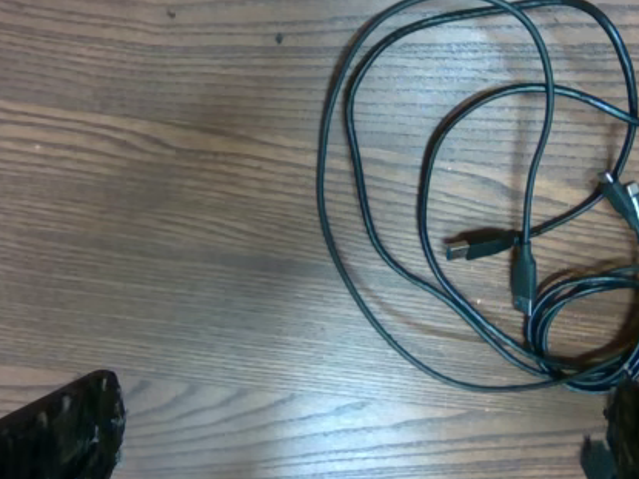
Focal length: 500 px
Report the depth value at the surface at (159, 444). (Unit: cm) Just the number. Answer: 34.8
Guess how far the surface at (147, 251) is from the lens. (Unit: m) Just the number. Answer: 0.310
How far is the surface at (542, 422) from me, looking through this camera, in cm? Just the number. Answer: 33.5
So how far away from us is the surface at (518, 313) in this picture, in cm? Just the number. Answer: 31.3
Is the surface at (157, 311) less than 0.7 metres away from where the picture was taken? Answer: yes
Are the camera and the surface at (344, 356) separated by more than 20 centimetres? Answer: yes
